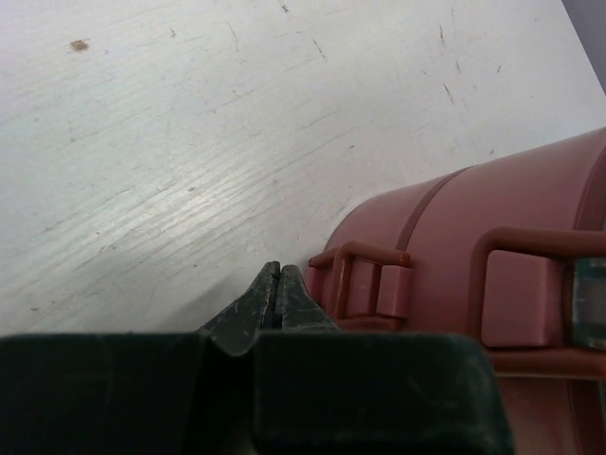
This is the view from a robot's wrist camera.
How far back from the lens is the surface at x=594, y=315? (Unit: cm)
7.7
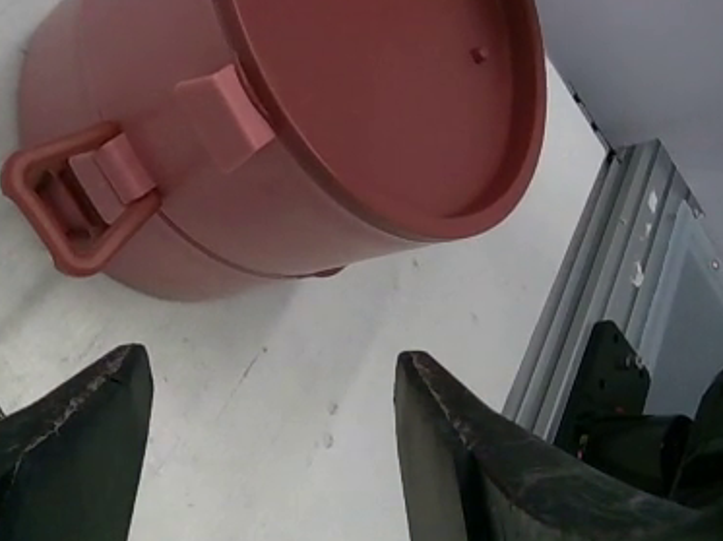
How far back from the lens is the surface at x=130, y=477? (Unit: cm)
13.0
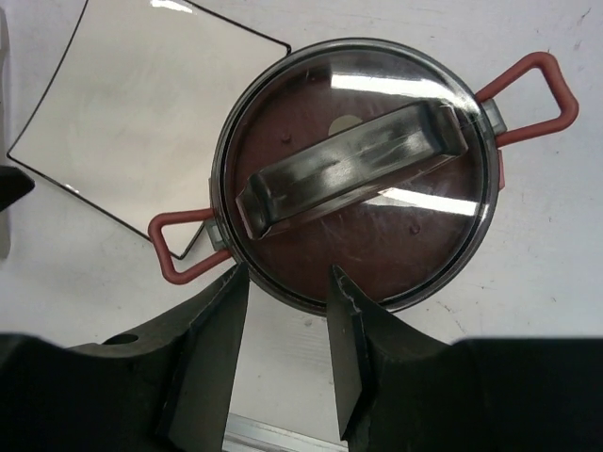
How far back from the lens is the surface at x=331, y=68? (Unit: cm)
19.2
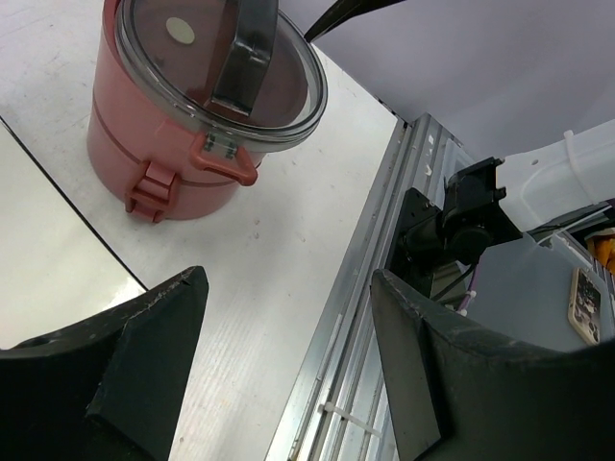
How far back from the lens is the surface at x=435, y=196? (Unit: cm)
57.5
